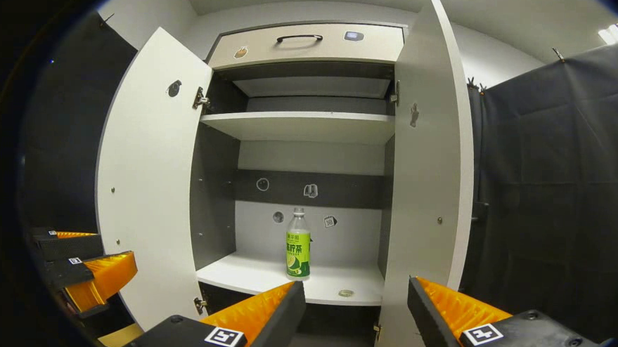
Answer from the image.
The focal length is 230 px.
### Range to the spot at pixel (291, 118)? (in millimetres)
Looks like 484 millimetres.

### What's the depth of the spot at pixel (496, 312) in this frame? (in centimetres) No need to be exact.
It's 6 centimetres away.

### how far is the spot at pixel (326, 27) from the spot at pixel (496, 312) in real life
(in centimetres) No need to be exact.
My estimate is 65 centimetres.

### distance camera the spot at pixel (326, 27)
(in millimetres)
The spot at pixel (326, 27) sits about 468 millimetres away.

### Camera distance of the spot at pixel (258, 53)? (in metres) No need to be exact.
Roughly 0.48 metres from the viewpoint.

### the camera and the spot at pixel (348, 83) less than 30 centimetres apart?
nope

